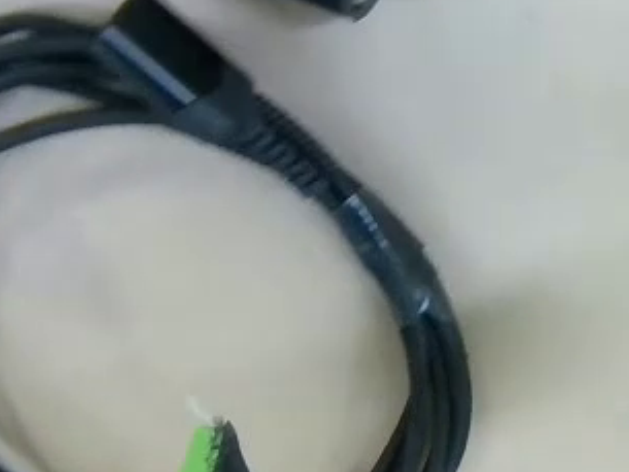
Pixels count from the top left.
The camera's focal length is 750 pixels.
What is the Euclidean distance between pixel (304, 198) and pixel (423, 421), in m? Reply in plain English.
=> Approximately 0.064 m.
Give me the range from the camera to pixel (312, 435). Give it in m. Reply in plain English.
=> The depth is 0.203 m.
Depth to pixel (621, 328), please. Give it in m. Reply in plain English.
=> Around 0.189 m.
